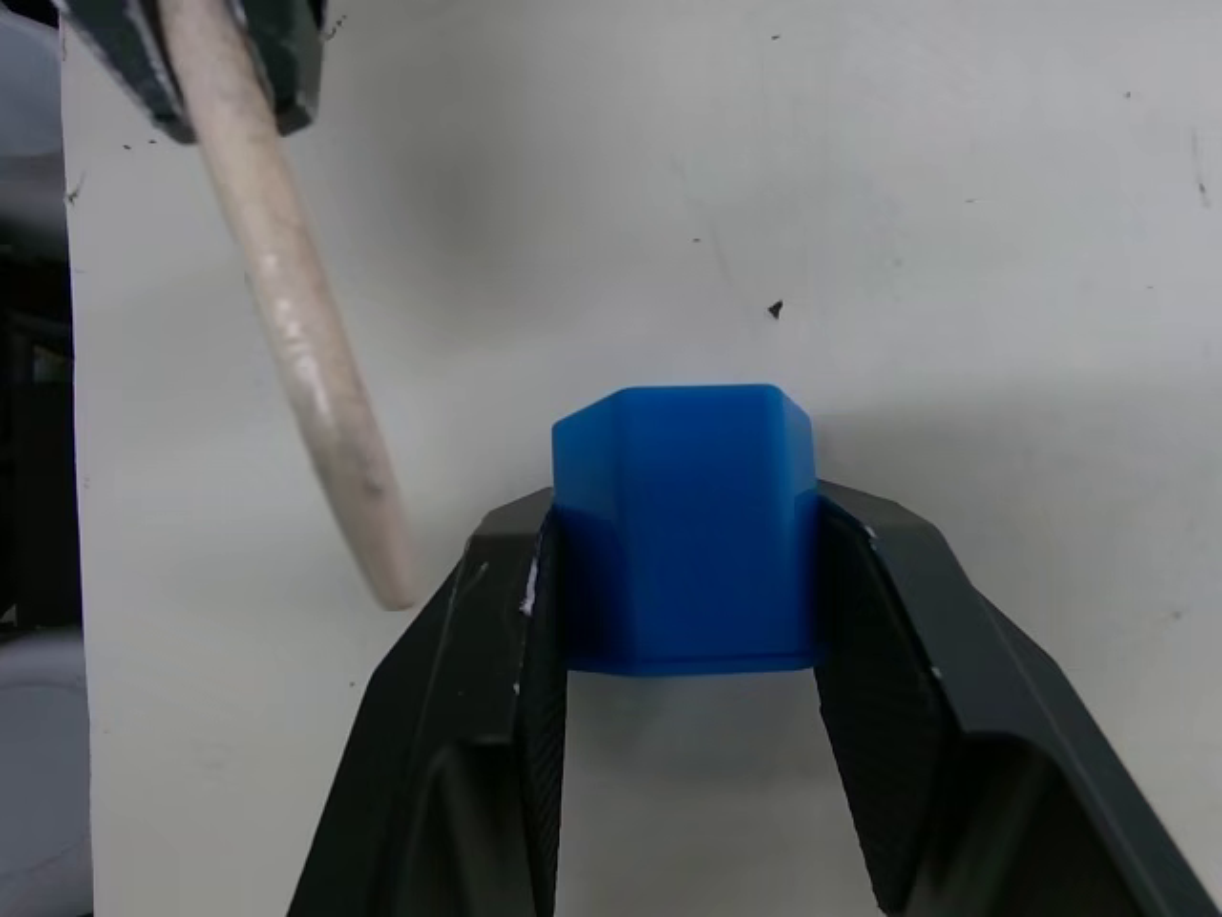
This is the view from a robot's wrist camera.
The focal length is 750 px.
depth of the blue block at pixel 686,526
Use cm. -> 7.6 centimeters
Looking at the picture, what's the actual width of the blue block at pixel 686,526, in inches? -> 1.1 inches
